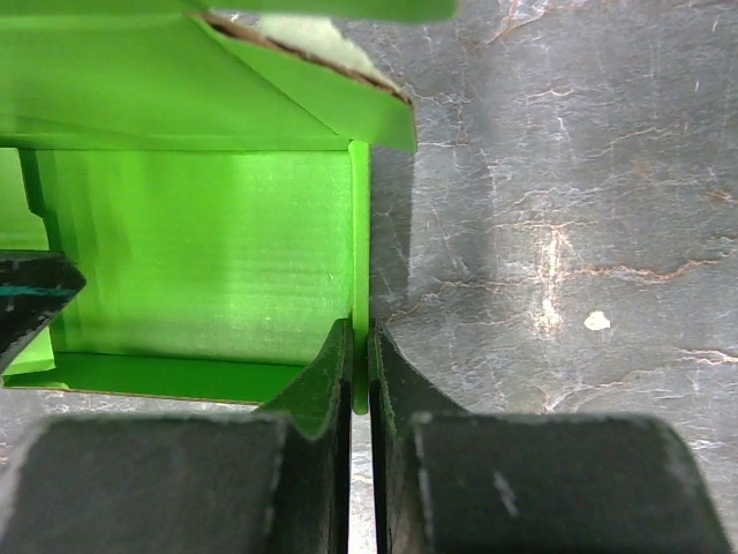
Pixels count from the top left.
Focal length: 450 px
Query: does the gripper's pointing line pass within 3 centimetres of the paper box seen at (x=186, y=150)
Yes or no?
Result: no
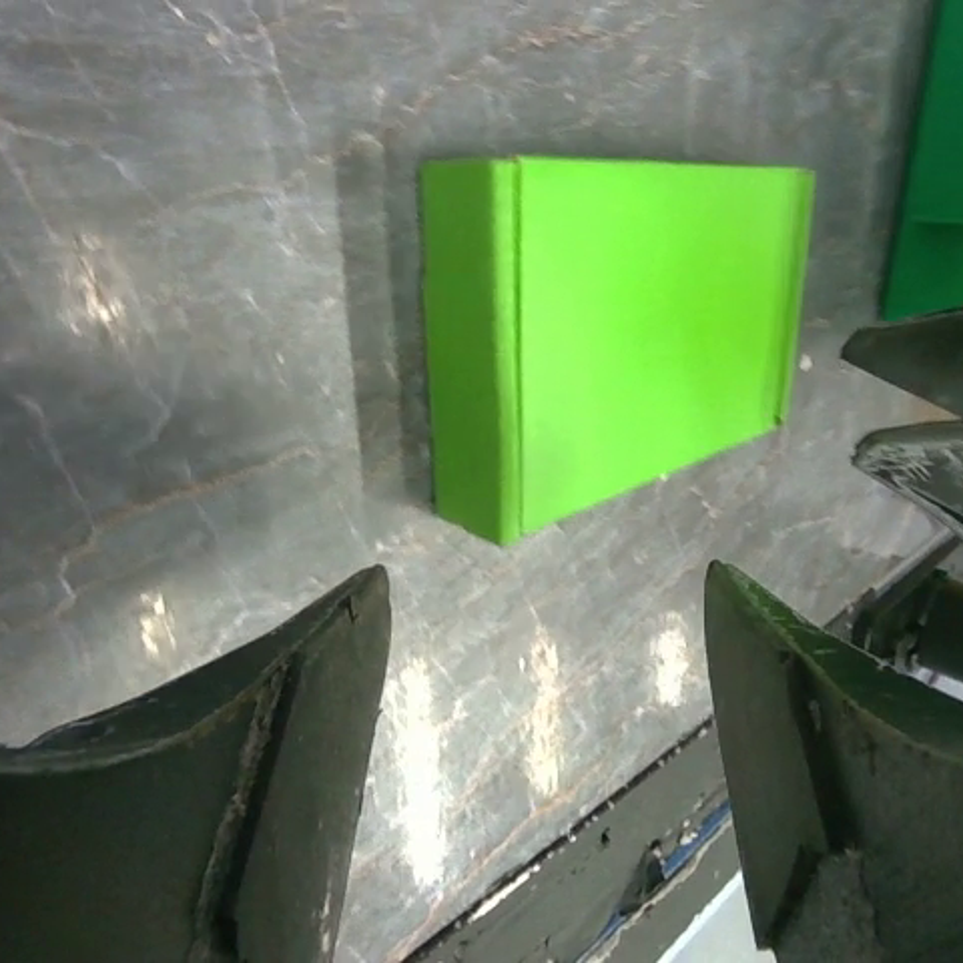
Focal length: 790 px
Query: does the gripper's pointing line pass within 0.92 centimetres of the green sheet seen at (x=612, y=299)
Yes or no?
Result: no
